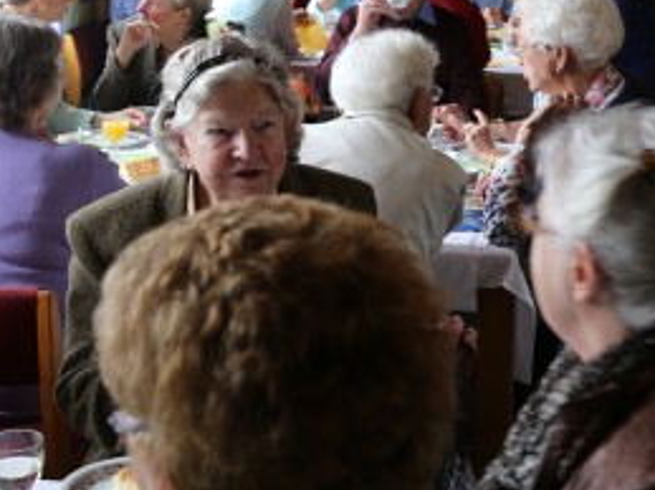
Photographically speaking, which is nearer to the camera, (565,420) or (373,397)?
(373,397)

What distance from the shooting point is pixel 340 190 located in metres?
3.08

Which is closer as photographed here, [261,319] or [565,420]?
[261,319]

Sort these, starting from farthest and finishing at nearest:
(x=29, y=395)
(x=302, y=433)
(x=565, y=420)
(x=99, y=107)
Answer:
(x=99, y=107) → (x=29, y=395) → (x=565, y=420) → (x=302, y=433)

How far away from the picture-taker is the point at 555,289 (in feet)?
6.37

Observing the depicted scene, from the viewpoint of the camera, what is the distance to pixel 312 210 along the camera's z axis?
4.20 feet

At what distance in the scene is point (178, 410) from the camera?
1175 mm

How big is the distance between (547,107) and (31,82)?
1403mm

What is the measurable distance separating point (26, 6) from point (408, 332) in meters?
4.39

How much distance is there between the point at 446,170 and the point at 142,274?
2502mm

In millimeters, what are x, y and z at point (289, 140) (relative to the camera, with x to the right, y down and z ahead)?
(-69, -192, 3018)

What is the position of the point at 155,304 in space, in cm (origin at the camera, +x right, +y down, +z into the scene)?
(-12, 4, 120)

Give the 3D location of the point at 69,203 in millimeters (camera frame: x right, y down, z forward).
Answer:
(-540, -88, 3456)

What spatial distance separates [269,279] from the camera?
1187 millimetres

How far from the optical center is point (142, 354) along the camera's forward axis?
1199 mm

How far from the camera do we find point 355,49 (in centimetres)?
385

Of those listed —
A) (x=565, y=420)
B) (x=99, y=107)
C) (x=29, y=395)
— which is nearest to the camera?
(x=565, y=420)

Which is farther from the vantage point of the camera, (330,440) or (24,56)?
(24,56)

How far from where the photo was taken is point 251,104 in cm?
290

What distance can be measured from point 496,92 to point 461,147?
1.53 m

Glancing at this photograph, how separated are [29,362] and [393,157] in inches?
44.8

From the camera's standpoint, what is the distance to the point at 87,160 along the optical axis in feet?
11.5

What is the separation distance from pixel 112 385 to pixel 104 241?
161 cm
